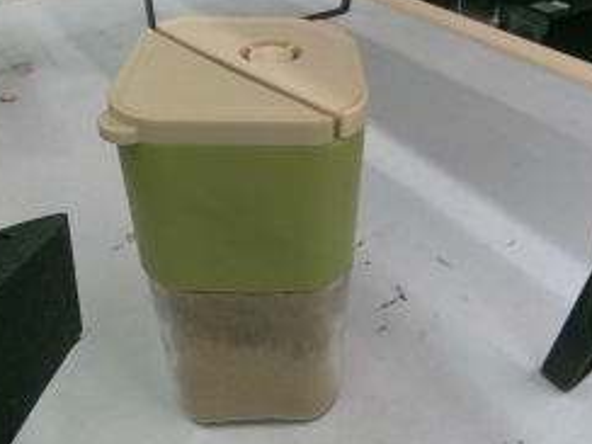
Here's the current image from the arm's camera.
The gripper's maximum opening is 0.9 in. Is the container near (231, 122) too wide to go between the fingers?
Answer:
Yes.
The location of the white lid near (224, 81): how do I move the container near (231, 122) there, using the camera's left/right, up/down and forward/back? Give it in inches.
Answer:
0.1 left, then 0.5 up, then 0.5 forward
